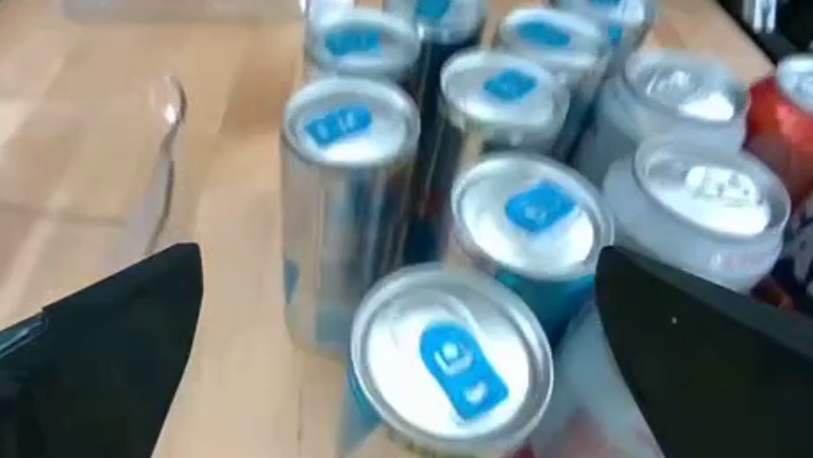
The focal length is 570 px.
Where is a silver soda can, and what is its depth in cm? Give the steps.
Position in the image: (676, 96)
Edge pixels: (589, 125), (743, 86)
Apparent size = sqrt((743 - 589)**2 + (125 - 86)**2) = 159 px
Real size ~ 6.9 cm
Depth = focal length * real size / apparent size = 570 * 6.9 / 159 = 24.7 cm
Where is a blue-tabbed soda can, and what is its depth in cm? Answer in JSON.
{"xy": [504, 98], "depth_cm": 23.0}
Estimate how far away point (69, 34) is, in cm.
49.0
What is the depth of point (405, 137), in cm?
21.3
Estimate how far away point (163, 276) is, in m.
0.090
